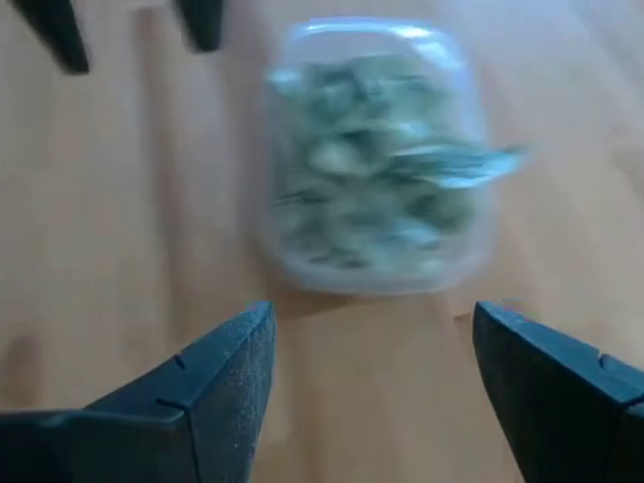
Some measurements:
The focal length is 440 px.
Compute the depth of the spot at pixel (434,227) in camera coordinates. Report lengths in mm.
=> 178 millimeters
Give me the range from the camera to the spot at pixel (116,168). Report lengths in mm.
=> 237 millimeters
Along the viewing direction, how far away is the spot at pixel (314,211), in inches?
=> 7.4 inches
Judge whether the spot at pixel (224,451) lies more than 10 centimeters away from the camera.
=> no
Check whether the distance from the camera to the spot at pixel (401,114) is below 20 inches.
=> yes
